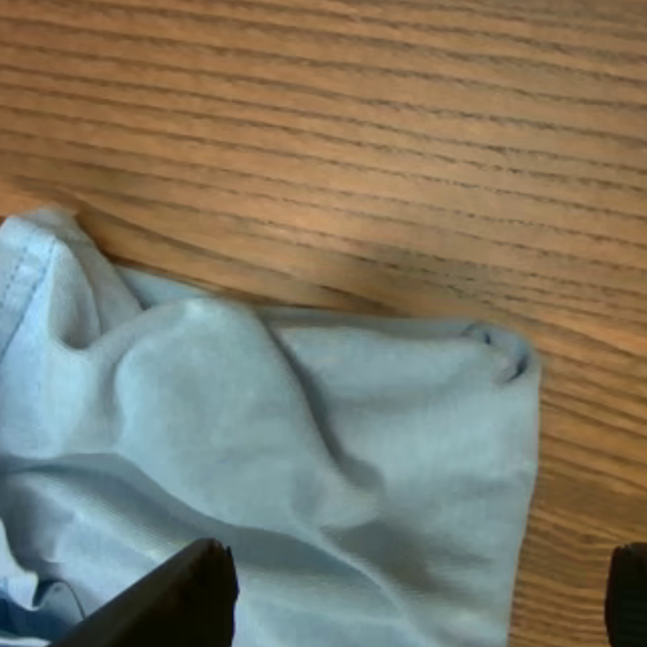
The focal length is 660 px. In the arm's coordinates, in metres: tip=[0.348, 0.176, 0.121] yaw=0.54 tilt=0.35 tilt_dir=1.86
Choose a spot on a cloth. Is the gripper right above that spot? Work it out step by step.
Cloth: at (59, 416)
Going straight down, the gripper lands at: (391, 426)
Offset right in the image ≈ -0.091 m
Offset up in the image ≈ 0.006 m
Image right, in the arm's axes = (cos(yaw), sin(yaw)) = (cos(0.54), sin(0.54)) = (0.858, 0.514)
Image up, in the arm's axes = (-sin(yaw), cos(yaw)) = (-0.514, 0.858)
Move = offset right × image right + offset up × image up = -0.091 × (0.858, 0.514) + 0.006 × (-0.514, 0.858) = (-0.081, -0.042) m
Goal = tip + move = (0.348, 0.176) + (-0.081, -0.042) = (0.267, 0.134) m
Length of the move = √((-0.081)² + (-0.042)²) = 0.091 m
Lined up (within 0.02 m)? 0.091 ≥ 0.02, so no
